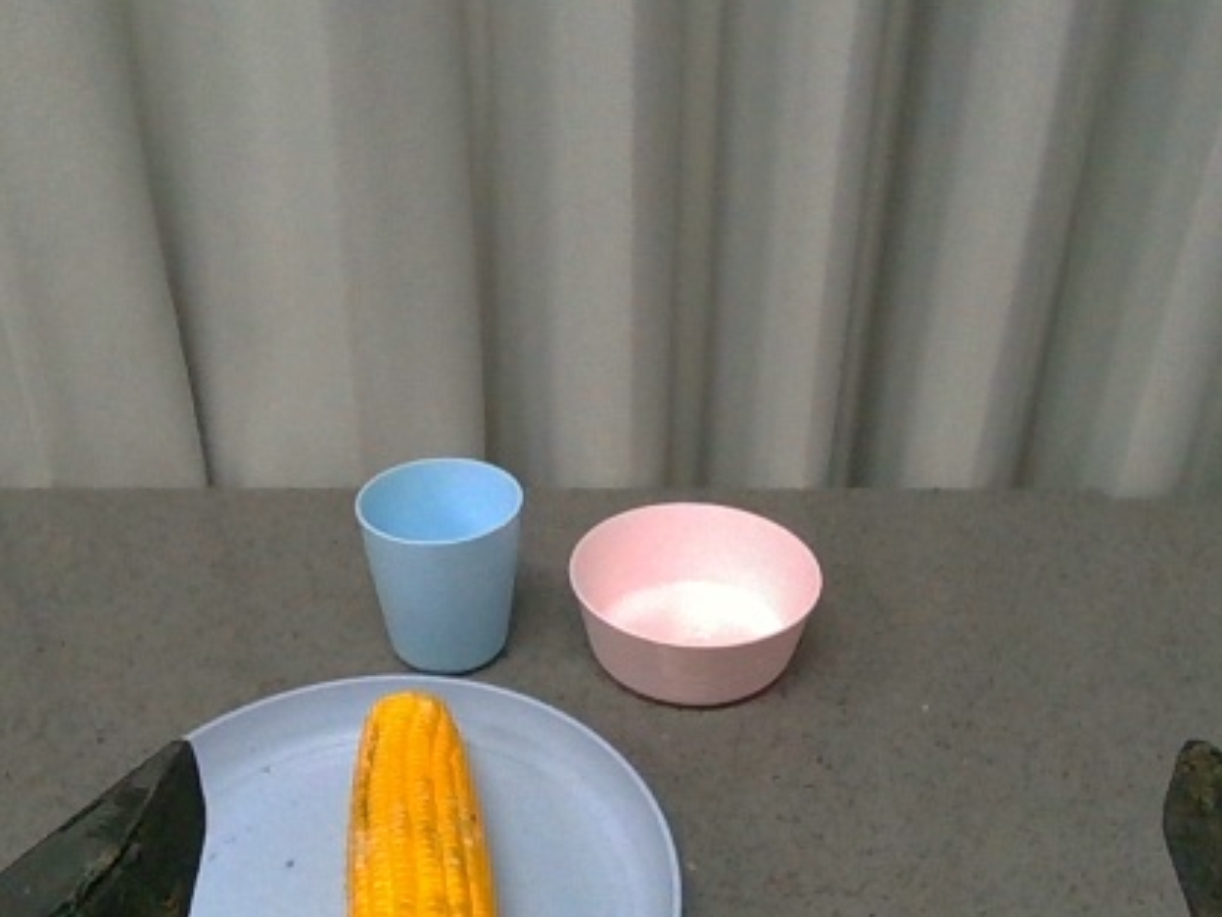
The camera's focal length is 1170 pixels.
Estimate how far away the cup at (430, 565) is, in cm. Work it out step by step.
Physical size ≈ 6.7 cm
Edge pixels: (368, 565), (515, 565)
Size in the image = 515 - 368 = 147 px
Depth = focal length × physical size / size in the image = 1170 × 6.7 / 147 = 53.3 cm
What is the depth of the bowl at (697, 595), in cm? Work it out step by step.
Physical size ≈ 11.3 cm
Edge pixels: (580, 603), (815, 603)
Size in the image = 815 - 580 = 235 px
Depth = focal length × physical size / size in the image = 1170 × 11.3 / 235 = 56.3 cm
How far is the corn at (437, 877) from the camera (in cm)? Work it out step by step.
Physical size ≈ 4.7 cm
Edge pixels: (348, 885), (488, 874)
Size in the image = √((488 - 348)² + (885 - 874)²) = 140 px
Depth = focal length × physical size / size in the image = 1170 × 4.7 / 140 = 39.3 cm
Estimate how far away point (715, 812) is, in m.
0.483
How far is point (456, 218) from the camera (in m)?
0.648
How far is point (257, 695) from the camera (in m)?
0.549
